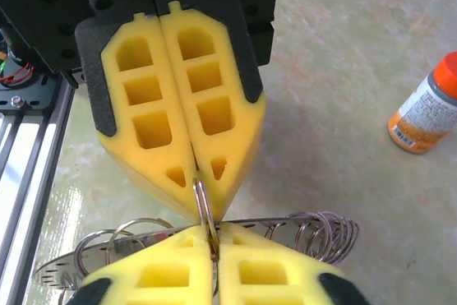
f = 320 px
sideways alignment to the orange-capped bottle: 219 mm to the right
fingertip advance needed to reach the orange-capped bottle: 213 mm
